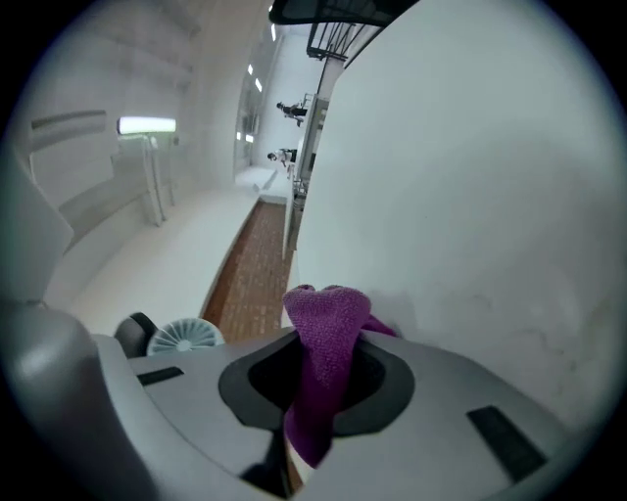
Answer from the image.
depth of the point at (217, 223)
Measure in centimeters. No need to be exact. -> Depth: 199 centimeters.
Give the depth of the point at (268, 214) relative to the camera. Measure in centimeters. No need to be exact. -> The depth is 288 centimeters.
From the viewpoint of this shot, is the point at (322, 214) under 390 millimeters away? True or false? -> true
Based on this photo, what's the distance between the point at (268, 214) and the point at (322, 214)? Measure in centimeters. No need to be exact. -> I get 285 centimeters.
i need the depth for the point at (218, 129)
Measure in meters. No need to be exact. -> Roughly 2.25 meters.
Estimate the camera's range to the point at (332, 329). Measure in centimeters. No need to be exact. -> It's roughly 8 centimeters from the lens.
